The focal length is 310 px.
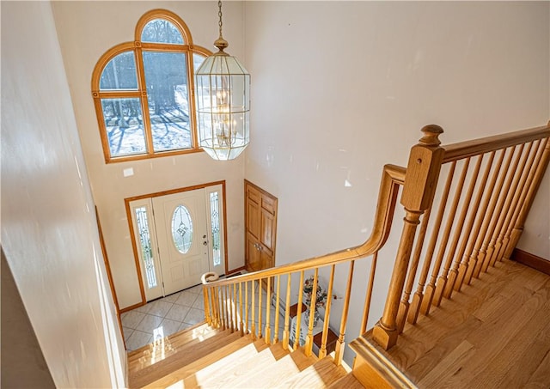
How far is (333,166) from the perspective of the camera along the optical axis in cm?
370

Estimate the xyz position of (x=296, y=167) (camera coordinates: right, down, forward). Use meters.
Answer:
(0.30, -0.37, 4.32)

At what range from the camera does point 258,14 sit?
4.50 m

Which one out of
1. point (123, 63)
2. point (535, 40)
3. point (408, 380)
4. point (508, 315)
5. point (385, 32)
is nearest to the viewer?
point (408, 380)

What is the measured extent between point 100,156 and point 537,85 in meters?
4.73

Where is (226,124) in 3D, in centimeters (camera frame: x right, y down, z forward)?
(-47, -67, 304)

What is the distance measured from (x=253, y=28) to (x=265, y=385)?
459cm

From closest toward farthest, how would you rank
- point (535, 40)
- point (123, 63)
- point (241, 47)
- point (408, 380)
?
1. point (408, 380)
2. point (535, 40)
3. point (123, 63)
4. point (241, 47)

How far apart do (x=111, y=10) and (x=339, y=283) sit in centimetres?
439

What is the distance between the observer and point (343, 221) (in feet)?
12.1

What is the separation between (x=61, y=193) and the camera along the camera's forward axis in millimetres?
1291

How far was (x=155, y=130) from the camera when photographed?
4719mm

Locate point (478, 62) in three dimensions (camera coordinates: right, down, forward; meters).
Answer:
(1.48, -0.96, 2.29)

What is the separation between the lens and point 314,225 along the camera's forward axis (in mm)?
4164

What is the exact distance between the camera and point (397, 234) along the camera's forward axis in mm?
3029

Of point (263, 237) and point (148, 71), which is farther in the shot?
point (263, 237)

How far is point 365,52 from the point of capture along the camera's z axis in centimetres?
307

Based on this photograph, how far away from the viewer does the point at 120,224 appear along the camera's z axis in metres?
4.84

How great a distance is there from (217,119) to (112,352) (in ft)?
7.00

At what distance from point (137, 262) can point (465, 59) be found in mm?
5116

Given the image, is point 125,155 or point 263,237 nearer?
point 125,155

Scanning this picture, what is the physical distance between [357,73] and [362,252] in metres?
2.37

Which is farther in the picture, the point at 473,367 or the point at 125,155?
the point at 125,155
